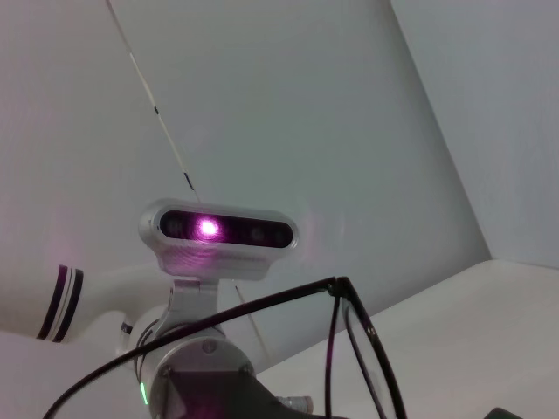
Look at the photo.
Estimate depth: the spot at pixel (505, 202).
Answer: I'd say 0.711 metres.
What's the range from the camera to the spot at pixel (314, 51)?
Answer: Its depth is about 0.703 metres.
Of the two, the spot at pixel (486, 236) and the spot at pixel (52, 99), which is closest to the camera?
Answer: The spot at pixel (52, 99), by the look of it.
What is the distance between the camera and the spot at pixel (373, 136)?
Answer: Its depth is about 0.745 metres.
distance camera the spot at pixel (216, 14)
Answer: I'd estimate 0.663 metres.
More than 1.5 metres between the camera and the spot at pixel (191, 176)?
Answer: no
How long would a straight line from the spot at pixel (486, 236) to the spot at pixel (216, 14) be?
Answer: It's about 0.494 metres.
